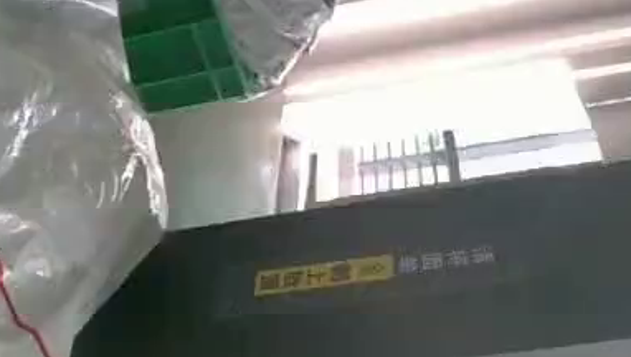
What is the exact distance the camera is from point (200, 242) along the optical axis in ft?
1.676

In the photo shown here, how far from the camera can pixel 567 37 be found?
369.7cm

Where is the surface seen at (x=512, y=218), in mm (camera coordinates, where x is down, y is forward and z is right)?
(26, 455, 127)

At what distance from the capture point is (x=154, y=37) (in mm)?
649

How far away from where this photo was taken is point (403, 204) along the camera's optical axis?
1.606ft

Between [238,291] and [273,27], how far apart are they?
326 millimetres

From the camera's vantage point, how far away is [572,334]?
0.381 metres

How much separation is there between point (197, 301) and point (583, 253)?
24.6cm

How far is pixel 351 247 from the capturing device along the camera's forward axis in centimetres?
47.2

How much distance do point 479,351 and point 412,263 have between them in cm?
8.0

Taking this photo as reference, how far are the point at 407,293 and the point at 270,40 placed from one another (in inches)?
13.98

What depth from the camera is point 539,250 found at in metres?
0.431

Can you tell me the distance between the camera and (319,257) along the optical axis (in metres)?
0.472

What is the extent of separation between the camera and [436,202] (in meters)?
0.484

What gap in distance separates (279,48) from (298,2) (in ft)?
0.174

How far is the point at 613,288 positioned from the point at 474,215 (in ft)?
0.333

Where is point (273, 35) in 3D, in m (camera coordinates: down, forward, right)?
(-0.135, 0.709, -0.039)

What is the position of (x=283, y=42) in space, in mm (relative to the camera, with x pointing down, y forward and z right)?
(-130, 718, -30)
